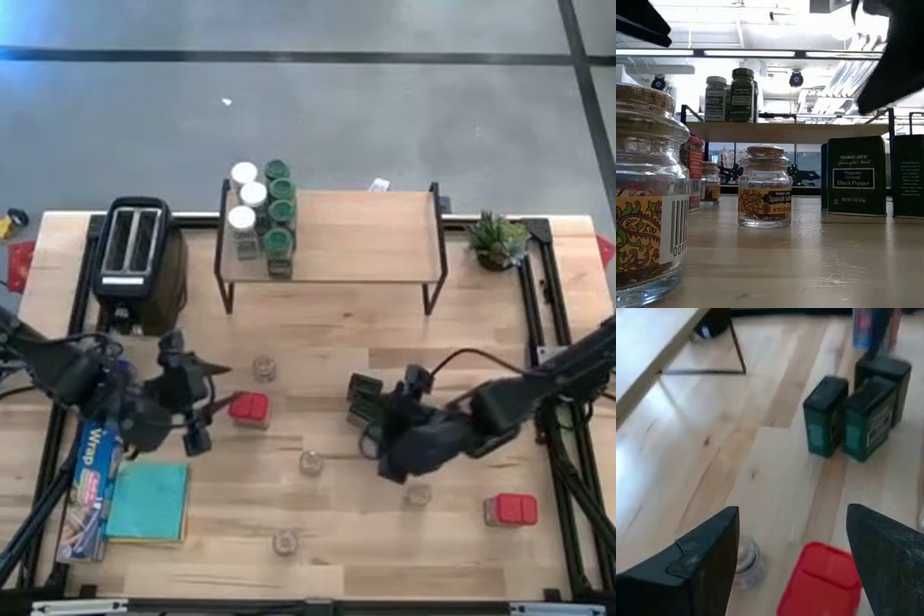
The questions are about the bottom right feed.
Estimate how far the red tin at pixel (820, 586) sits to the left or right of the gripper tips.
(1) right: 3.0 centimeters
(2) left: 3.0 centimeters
1
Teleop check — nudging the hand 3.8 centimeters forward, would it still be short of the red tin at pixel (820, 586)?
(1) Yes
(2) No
1
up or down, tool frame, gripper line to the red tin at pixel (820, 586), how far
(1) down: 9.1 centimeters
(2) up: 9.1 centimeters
1
